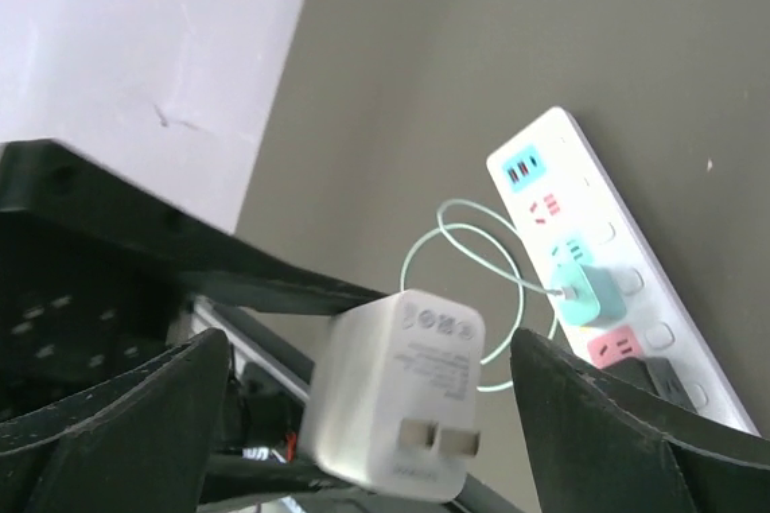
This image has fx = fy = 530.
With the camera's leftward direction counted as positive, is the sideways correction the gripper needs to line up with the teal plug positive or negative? negative
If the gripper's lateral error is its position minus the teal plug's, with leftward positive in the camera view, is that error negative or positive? positive
